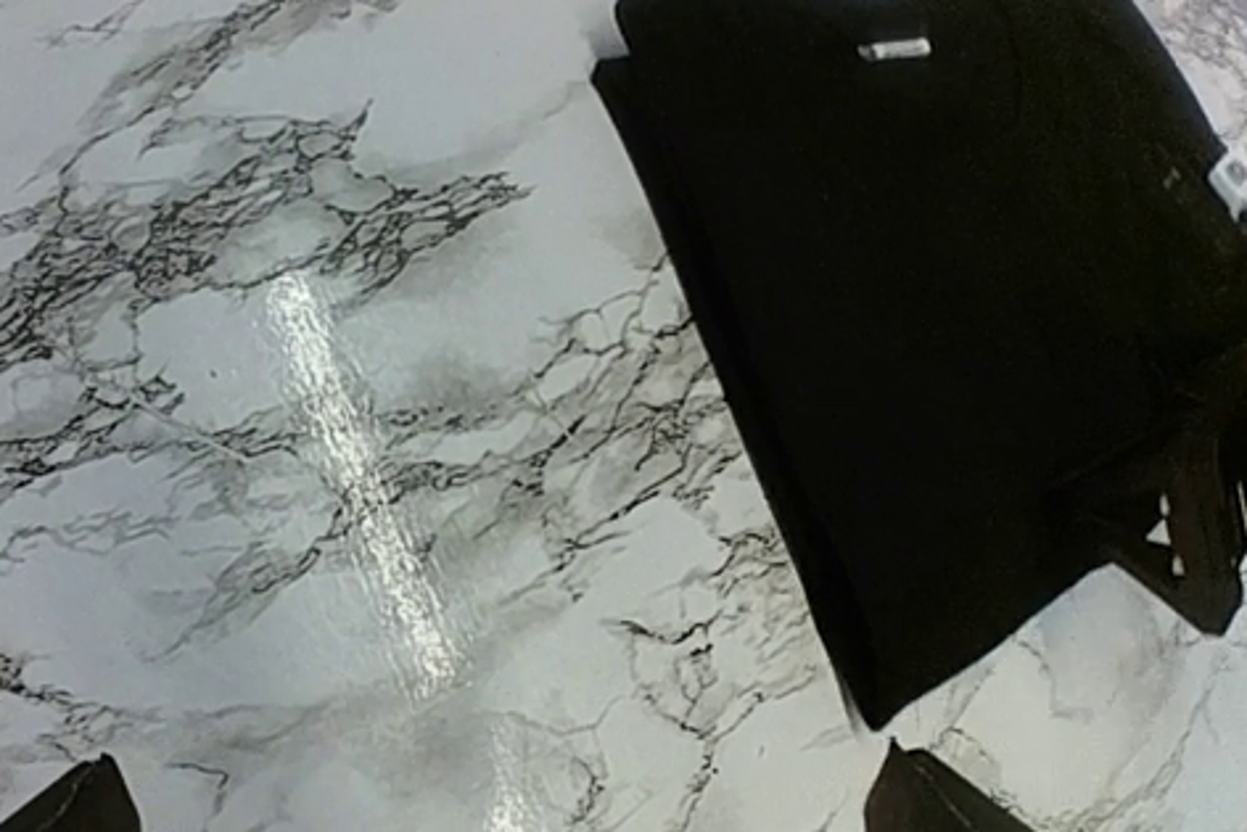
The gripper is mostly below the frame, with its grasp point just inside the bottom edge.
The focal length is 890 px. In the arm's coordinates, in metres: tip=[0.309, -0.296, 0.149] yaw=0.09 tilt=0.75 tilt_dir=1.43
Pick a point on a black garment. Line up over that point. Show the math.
Black garment: at (962, 262)
Where the gripper would land: (397, 709)
Gap right in the image ~ 0.204 m
Gap up in the image ~ 0.141 m
Image right, in the arm's axes = (cos(yaw), sin(yaw)) = (cos(0.09), sin(0.09)) = (0.996, 0.090)
Image up, in the arm's axes = (-sin(yaw), cos(yaw)) = (-0.090, 0.996)
Move = gap right * image right + gap up * image up = 0.204 * (0.996, 0.090) + 0.141 * (-0.090, 0.996) = (0.190, 0.159) m
Goal = tip + move = (0.309, -0.296) + (0.190, 0.159) = (0.499, -0.137) m
Length of the move = sqrt(0.190**2 + 0.159**2) = 0.248 m
Lined up to begin with (within 0.02 m)? 0.248 >= 0.02, so no
